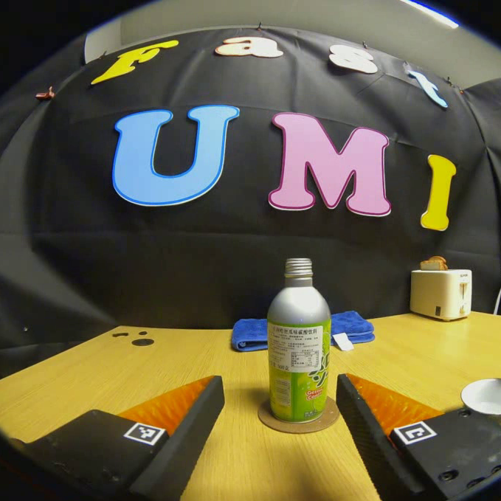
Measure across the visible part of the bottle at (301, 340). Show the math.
True span ≈ 5.9 cm
Endpoints: (268, 340), (330, 340)
Apparent span = 330 − 268 = 62 px
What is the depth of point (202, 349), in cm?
45.8
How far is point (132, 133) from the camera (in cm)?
44.1
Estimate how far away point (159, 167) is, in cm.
46.8
